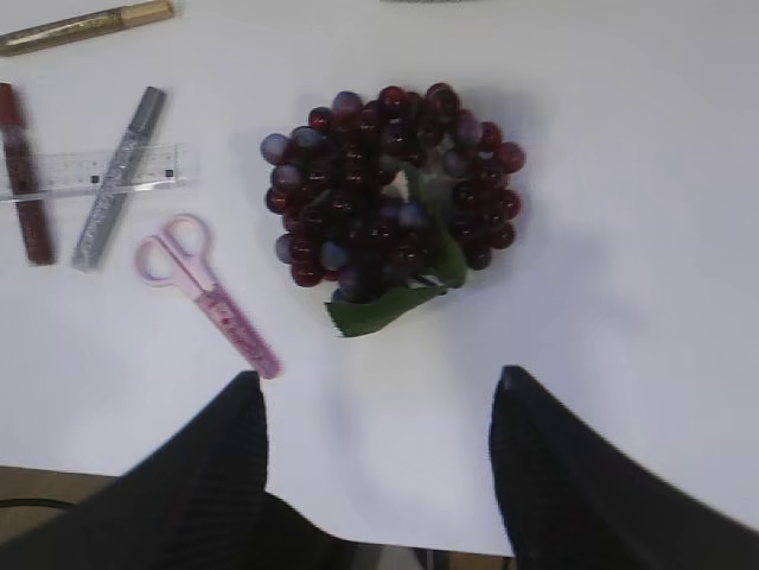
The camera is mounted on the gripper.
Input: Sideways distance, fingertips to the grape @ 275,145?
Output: left by 5.2 cm
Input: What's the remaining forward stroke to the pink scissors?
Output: approximately 24.5 cm
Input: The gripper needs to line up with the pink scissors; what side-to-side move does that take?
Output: left by 11.6 cm
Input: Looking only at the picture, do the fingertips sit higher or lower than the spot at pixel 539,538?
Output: higher
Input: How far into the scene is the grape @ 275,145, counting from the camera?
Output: approximately 32.7 cm
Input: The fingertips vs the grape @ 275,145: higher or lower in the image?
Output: lower
